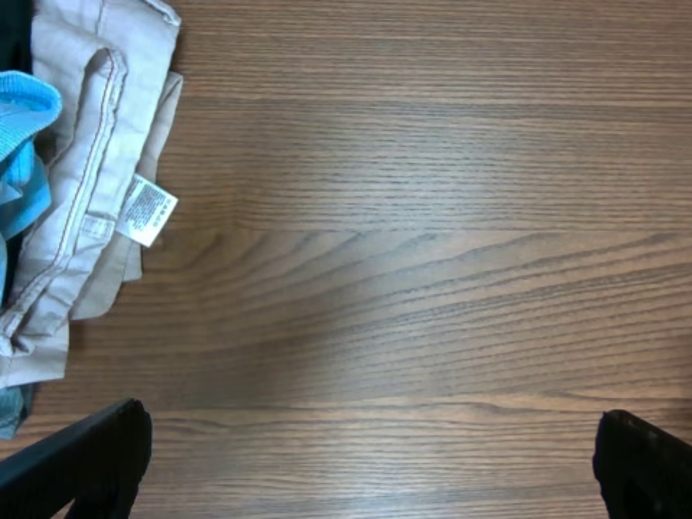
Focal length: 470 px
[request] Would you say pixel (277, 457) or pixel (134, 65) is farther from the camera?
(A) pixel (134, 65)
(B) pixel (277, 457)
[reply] B
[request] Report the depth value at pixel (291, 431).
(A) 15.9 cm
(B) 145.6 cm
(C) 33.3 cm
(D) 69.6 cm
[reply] C
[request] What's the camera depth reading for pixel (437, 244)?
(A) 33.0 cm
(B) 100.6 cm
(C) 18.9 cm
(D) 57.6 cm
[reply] A
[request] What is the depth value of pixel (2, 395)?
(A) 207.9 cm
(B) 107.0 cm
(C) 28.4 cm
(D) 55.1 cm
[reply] C
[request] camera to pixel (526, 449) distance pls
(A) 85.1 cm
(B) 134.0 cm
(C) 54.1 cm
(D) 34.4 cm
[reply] D
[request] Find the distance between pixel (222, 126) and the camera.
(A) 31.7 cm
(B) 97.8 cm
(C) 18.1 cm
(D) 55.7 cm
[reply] A
